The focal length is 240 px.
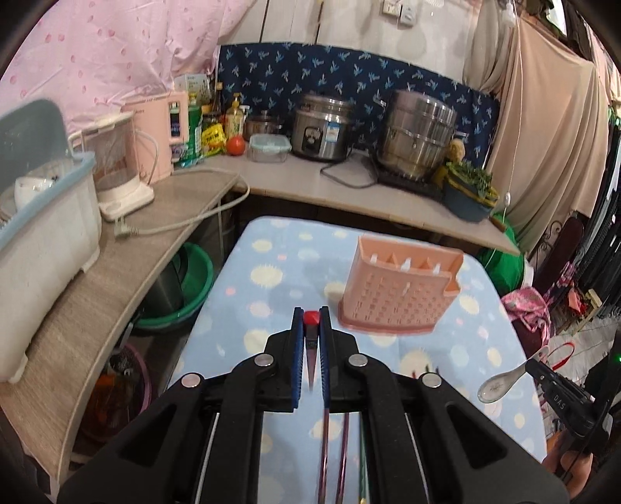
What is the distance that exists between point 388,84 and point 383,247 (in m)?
0.96

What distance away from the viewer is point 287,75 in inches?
35.54

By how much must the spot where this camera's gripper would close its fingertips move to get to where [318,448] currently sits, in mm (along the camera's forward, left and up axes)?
(93, -9, -213)

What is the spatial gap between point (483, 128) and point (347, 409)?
1326 mm

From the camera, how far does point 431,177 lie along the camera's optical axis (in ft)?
2.73

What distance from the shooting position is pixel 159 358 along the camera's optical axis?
1.659 feet

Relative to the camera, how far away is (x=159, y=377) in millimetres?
457

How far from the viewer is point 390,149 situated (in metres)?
0.79

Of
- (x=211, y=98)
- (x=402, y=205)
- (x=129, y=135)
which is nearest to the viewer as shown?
(x=129, y=135)

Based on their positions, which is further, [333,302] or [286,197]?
[286,197]

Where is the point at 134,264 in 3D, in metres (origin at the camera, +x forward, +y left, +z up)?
(0.319, 0.296, -0.023)

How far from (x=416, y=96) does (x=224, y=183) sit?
0.69 metres

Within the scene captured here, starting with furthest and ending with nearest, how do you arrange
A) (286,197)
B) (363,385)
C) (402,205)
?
(402,205)
(286,197)
(363,385)

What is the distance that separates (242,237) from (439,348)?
1.549 feet

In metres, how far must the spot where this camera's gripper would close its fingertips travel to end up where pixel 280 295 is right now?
0.29

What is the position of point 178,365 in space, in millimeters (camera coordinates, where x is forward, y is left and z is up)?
(278, 192, -166)

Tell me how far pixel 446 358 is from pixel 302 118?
0.87 m

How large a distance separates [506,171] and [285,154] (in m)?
1.08

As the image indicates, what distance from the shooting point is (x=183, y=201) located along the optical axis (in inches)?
19.16

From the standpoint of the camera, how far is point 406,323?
366 mm

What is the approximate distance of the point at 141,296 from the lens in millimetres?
289

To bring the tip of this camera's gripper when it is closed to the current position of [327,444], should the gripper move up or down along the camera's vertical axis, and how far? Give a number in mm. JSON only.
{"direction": "down", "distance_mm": 209}

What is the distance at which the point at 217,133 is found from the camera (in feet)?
2.73

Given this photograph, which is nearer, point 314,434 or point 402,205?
point 314,434

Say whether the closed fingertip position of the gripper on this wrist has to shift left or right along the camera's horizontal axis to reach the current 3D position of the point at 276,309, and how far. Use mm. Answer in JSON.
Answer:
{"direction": "left", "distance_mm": 58}

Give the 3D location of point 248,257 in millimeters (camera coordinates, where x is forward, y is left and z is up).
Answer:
(482, 129, -13)

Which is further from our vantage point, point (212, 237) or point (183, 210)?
point (212, 237)
